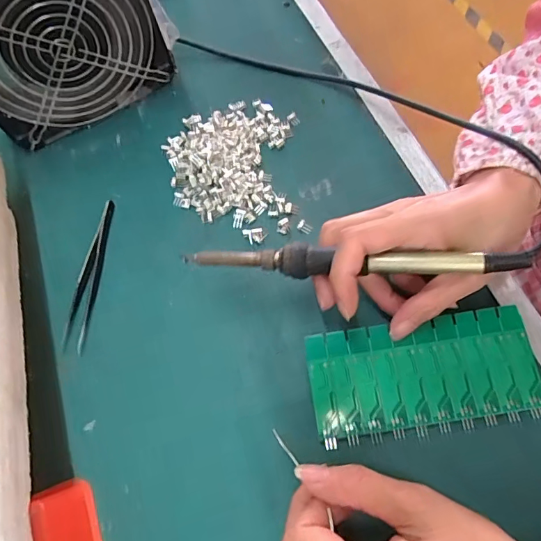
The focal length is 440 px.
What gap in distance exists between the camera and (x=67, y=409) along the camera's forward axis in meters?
0.299

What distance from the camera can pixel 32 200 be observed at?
0.372 metres

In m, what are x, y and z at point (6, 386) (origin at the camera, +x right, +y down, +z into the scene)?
(-0.138, 0.060, 0.239)

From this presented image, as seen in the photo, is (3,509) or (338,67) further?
(338,67)

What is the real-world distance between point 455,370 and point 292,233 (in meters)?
0.147

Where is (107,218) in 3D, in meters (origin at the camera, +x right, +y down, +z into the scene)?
(-0.126, -0.040, 0.345)

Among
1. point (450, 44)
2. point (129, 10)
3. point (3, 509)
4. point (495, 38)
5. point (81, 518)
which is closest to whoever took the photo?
point (3, 509)

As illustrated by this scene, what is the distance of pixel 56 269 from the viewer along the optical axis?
1.110ft

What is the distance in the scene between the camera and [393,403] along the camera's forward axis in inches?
10.62

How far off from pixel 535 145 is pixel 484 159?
30 millimetres

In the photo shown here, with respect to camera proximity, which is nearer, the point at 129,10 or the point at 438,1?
the point at 129,10

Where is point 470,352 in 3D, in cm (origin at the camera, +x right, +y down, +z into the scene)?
(12.6, 5.2, 27.3)

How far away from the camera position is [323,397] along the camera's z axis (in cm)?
27.4

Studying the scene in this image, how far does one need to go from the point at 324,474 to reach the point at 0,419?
163 mm

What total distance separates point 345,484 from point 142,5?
0.357 m

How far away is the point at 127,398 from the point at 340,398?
13.9 centimetres

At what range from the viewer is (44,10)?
0.301m

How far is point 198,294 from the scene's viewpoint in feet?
1.062

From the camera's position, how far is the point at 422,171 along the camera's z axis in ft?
1.099

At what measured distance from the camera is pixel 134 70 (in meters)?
0.370

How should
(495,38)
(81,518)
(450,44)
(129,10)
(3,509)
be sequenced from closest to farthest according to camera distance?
(3,509)
(81,518)
(129,10)
(495,38)
(450,44)

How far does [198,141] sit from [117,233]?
0.326 ft

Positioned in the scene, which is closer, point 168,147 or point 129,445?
point 129,445
